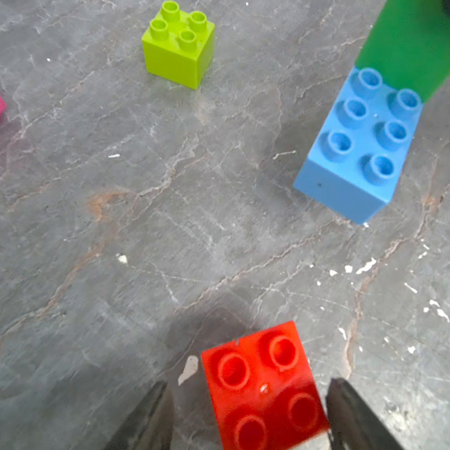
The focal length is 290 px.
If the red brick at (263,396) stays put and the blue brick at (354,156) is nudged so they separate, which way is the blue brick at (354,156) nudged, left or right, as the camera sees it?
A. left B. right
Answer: B
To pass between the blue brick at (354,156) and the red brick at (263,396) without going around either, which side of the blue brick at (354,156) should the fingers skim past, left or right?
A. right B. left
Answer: B
